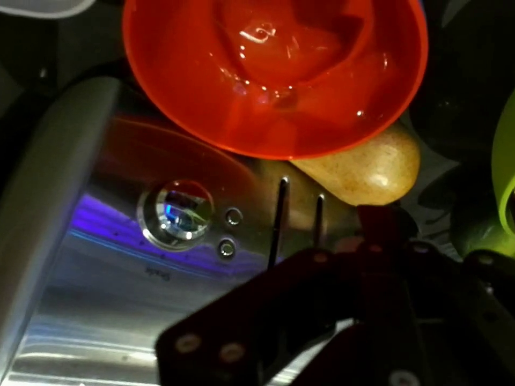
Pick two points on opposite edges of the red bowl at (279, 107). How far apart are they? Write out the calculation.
Real span ≈ 13.6 cm
Edge pixels: (136, 79), (421, 79)
Apparent span = 421 − 136 = 285 px
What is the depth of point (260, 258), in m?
0.230
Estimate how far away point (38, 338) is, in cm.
16.5
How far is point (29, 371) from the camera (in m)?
0.162
